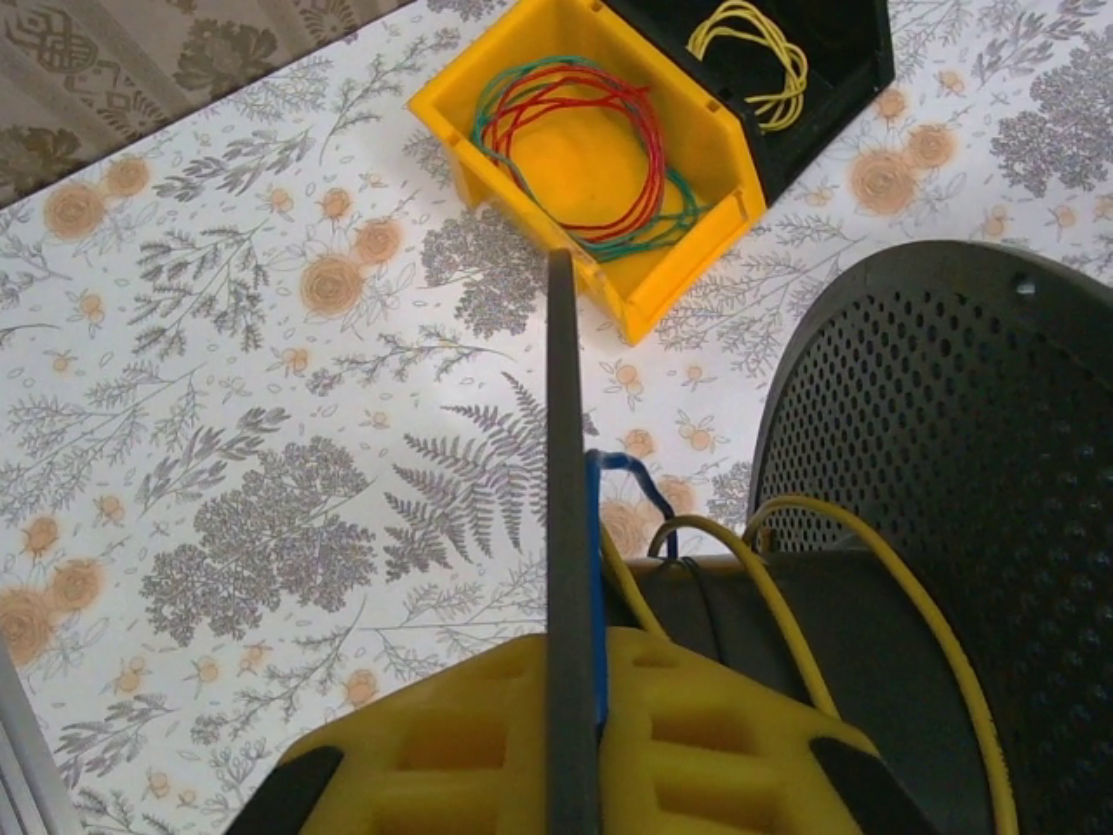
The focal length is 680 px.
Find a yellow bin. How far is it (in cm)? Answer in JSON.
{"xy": [581, 157], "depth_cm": 44.4}
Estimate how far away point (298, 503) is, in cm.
41.8
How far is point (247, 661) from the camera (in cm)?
40.6
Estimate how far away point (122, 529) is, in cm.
41.7
